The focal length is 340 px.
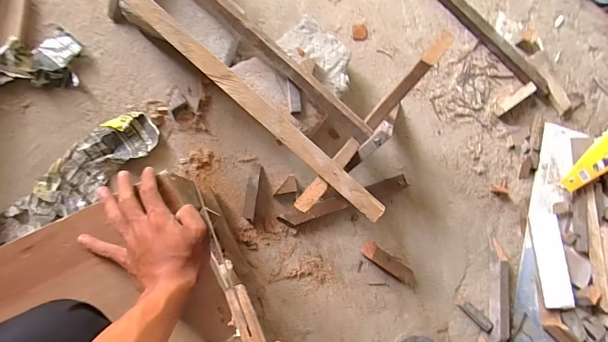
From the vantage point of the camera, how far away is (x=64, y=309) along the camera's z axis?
0.301 metres

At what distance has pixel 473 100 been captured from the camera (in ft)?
2.433

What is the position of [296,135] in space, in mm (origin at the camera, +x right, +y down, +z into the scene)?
(-12, -52, 499)

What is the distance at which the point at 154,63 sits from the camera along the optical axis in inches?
25.90

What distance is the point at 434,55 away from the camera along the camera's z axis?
51.9 centimetres

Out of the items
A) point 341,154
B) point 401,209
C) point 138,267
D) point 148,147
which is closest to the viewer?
point 138,267

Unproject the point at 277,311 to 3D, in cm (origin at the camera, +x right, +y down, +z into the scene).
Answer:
(-5.0, 26.5, 64.3)

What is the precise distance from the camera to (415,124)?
0.723 metres

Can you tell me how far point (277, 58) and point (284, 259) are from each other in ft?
1.212

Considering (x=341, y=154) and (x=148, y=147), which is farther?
(x=148, y=147)

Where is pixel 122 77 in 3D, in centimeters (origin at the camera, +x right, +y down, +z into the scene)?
(-34.8, -17.9, 65.3)

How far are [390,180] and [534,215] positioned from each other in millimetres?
330

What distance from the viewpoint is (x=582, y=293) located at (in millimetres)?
694

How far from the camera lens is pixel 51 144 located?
24.69 inches

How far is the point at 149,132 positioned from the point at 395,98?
1.488 ft

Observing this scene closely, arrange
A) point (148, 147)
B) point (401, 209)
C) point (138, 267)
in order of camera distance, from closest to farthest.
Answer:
point (138, 267)
point (148, 147)
point (401, 209)

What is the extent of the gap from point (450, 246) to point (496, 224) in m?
0.118

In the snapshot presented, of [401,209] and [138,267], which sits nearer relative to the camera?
[138,267]

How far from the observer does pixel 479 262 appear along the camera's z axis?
711 mm

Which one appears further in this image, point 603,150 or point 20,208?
point 603,150

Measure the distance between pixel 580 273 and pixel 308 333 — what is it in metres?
0.577

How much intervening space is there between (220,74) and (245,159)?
212mm

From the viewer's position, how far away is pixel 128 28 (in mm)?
662
